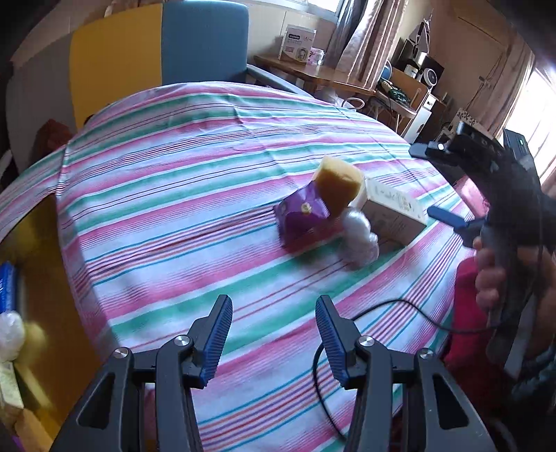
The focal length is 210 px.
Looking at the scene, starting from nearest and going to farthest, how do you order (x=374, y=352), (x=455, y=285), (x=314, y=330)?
(x=374, y=352)
(x=314, y=330)
(x=455, y=285)

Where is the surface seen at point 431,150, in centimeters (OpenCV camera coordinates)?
(14.4, -8.4, 14.2)

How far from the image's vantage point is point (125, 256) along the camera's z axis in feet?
0.59

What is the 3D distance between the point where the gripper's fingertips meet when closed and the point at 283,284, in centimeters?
7.4

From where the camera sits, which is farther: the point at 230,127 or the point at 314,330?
the point at 230,127

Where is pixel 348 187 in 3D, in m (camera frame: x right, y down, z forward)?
(0.084, -0.062, 0.224)

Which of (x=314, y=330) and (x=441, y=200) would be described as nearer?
(x=314, y=330)

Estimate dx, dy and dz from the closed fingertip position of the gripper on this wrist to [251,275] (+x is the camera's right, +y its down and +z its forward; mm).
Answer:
(-20, -3, 72)

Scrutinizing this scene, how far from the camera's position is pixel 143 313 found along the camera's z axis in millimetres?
155

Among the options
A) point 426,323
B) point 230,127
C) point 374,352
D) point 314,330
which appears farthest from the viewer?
point 230,127

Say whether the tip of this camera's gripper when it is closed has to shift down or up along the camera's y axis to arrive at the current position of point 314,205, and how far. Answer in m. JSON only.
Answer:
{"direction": "up", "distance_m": 0.073}

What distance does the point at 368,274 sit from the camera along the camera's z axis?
0.23m

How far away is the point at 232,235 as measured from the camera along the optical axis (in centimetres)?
22.4

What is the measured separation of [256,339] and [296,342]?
0.04 m

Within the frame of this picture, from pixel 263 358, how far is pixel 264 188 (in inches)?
8.04

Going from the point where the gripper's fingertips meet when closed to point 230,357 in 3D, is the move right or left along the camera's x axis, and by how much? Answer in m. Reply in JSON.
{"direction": "left", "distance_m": 0.034}

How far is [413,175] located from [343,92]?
78.2cm

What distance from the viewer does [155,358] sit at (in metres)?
0.06

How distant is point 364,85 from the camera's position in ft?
3.79

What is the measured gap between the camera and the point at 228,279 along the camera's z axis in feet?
0.64

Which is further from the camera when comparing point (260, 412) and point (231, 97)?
point (231, 97)

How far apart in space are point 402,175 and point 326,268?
34.1 cm

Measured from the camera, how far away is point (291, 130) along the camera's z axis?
378mm

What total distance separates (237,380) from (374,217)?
23.3cm

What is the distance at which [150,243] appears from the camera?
0.641 ft

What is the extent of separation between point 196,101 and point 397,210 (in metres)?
0.38

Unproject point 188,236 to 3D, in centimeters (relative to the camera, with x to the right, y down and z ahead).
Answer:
(-8.8, -0.6, 21.0)
